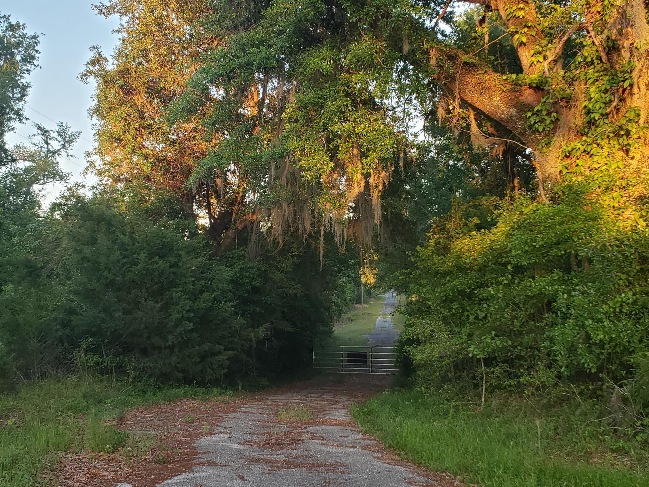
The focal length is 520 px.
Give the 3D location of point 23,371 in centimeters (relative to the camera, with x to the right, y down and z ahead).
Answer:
(-656, 280, 1135)

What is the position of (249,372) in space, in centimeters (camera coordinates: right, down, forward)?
(-275, 471, 1917)

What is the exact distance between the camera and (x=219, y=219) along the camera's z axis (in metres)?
16.9

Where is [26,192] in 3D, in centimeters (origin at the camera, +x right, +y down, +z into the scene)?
(-1514, -260, 2646)

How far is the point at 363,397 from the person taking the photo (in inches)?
595

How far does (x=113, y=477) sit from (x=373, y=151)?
7.17 meters

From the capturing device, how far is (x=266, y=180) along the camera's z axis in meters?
13.4

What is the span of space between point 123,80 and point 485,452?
14085mm

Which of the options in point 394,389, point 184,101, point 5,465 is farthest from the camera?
point 394,389

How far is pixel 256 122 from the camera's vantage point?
13.0 meters

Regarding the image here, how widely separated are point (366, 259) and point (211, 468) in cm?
940

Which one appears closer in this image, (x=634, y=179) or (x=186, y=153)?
(x=634, y=179)

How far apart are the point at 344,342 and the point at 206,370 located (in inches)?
895

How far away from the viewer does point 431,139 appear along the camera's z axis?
13.7m

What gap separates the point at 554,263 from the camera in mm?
8224

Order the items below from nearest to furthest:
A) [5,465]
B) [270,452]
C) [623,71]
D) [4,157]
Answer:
[5,465] → [270,452] → [623,71] → [4,157]

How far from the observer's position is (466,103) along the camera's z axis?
1088 centimetres

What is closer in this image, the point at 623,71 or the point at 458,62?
the point at 623,71

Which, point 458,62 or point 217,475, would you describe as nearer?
point 217,475

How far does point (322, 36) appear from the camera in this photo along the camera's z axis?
11.7 m

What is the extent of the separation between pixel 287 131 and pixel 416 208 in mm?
6860

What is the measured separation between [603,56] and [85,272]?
11461 millimetres

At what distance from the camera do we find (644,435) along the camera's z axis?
6.07m
